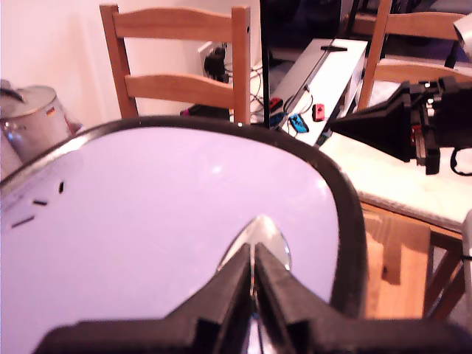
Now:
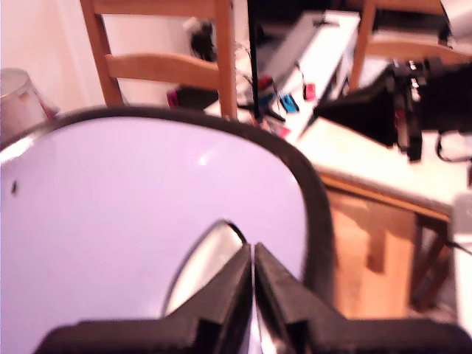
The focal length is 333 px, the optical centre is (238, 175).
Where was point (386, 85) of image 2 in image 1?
[402, 101]
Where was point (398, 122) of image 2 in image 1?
[415, 136]
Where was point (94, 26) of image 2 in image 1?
[116, 48]
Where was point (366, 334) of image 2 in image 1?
on the gripper
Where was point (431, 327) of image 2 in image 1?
on the gripper
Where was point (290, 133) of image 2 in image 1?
hidden
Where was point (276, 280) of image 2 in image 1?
on the gripper
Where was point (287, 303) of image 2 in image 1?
on the gripper
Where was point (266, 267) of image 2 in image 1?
on the gripper
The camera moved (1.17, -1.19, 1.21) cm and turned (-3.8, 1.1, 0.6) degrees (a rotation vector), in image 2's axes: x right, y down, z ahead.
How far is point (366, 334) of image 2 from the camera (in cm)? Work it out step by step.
In image 1: it moves with the camera, so can't triangulate
Depth by eye ≈ 5.3 cm
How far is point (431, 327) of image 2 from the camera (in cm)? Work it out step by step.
In image 1: it moves with the camera, so can't triangulate
Depth by eye ≈ 5.4 cm
